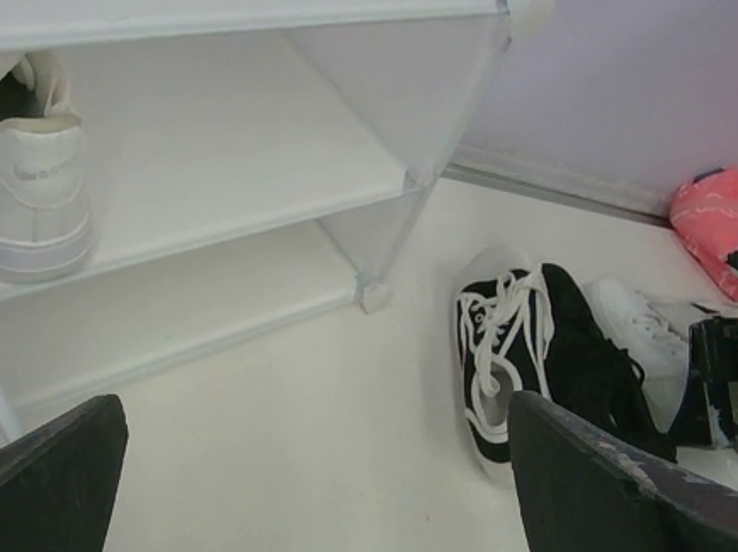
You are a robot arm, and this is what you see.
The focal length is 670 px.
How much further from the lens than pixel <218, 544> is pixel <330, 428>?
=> 96mm
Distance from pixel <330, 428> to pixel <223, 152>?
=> 252mm
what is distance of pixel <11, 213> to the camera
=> 351mm
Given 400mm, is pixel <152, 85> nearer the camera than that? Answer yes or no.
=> no
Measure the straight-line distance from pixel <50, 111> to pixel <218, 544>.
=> 324mm
